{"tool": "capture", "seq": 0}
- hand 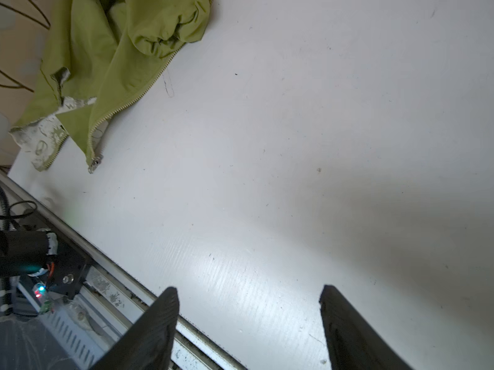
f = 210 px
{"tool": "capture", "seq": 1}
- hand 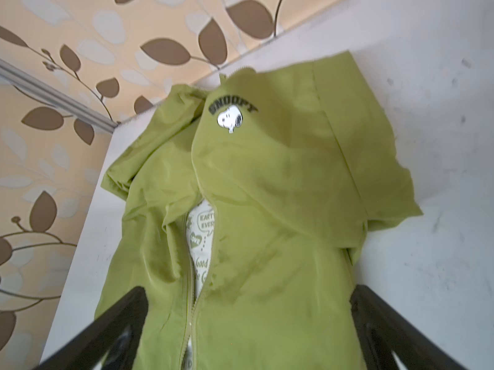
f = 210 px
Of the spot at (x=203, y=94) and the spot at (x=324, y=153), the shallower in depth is the spot at (x=324, y=153).
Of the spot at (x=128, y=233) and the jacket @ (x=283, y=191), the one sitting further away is the spot at (x=128, y=233).
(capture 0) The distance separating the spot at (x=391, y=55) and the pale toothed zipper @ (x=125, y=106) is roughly 41.3 cm.
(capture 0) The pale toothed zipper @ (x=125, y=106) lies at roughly 37.4 cm from the camera.
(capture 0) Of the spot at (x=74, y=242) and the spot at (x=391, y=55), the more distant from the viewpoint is the spot at (x=74, y=242).
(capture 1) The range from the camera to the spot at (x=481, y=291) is 17.2 cm.
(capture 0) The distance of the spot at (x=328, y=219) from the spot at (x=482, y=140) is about 16.1 cm.
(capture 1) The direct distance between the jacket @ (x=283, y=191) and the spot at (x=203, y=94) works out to 29.7 cm.
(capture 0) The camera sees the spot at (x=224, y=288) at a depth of 25.4 cm.
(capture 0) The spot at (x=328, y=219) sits 23.0 cm from the camera.
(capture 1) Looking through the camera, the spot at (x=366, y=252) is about 22.5 cm away.
